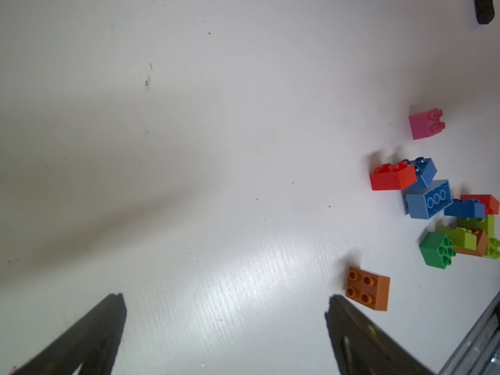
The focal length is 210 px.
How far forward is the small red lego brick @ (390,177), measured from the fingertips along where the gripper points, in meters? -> 0.152 m.
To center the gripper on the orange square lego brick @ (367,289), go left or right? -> Right.
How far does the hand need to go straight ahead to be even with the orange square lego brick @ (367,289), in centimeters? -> 8.8 cm.
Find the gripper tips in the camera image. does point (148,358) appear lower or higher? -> Lower.
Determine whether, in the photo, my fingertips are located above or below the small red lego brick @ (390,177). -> Below.
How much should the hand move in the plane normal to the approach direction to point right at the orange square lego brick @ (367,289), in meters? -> Right 0.149 m; down 0.102 m.
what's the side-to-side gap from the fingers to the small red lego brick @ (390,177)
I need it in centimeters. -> Right 18.5 cm.
